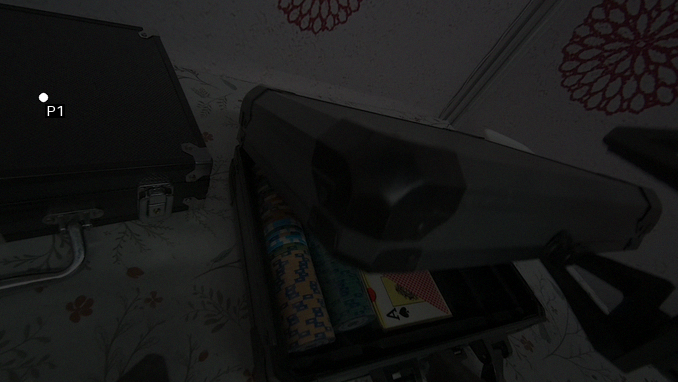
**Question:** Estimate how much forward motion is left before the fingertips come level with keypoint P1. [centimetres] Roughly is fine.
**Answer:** 16

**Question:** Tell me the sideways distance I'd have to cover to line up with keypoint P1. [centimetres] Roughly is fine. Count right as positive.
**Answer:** -20

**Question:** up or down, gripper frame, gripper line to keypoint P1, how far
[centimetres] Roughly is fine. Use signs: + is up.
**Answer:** +6

